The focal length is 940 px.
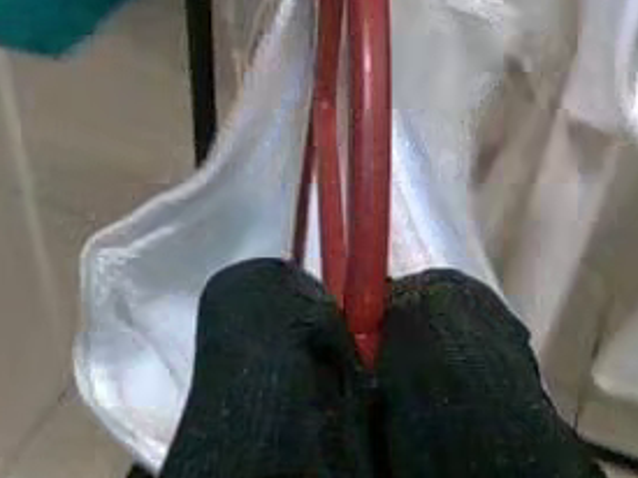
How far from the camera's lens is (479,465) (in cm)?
6.5

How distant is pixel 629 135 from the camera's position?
1.617 ft

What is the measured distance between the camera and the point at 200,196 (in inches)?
5.79

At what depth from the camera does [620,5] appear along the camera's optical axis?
0.478m

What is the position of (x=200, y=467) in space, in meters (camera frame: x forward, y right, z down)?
(0.065, -0.008, 0.016)

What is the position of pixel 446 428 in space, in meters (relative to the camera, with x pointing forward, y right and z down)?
(0.068, 0.009, 0.014)

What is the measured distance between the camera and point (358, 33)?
103 mm

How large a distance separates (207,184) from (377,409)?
0.255 ft

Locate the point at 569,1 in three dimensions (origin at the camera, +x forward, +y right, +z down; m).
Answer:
(0.517, 0.138, -0.132)

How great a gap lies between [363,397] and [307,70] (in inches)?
3.08

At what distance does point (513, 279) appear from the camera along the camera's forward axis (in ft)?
2.090

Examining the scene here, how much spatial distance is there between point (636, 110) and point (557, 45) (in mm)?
73

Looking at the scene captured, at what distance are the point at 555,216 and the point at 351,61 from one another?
1.655ft

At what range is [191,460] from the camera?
0.217 feet

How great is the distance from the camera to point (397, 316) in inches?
3.40

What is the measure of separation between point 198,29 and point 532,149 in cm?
31.7

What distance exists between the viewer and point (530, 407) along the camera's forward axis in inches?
2.75
